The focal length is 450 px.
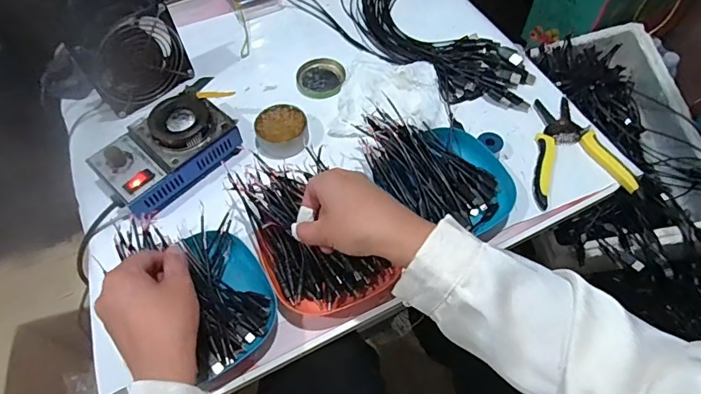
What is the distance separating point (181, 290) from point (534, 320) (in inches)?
10.39

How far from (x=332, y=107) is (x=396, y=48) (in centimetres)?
13.5

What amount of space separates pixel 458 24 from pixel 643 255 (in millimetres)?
442

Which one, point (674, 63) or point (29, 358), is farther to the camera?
point (674, 63)

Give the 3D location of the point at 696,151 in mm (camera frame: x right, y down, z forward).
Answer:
(559, -74, 732)

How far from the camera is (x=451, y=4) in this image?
2.275ft

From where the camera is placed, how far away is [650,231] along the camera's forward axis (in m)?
0.698

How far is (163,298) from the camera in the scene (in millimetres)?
339

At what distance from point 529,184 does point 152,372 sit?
1.393 feet

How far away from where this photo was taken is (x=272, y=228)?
0.469m

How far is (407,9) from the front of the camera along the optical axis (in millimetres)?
686

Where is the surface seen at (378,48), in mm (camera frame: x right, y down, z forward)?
(39, -211, 642)

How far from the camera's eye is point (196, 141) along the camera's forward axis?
20.67 inches

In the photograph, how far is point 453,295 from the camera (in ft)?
1.070

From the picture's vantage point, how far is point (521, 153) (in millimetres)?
548

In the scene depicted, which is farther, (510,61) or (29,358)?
(29,358)

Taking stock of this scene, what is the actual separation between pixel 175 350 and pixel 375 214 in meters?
0.177

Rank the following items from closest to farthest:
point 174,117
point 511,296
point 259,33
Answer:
point 511,296, point 174,117, point 259,33

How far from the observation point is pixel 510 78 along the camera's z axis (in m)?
0.594

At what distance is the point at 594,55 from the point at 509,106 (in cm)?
37.8

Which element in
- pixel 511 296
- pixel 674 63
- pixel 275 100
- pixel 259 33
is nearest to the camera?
pixel 511 296

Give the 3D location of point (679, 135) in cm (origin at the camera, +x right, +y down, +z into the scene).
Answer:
(54.1, -10.1, 74.4)
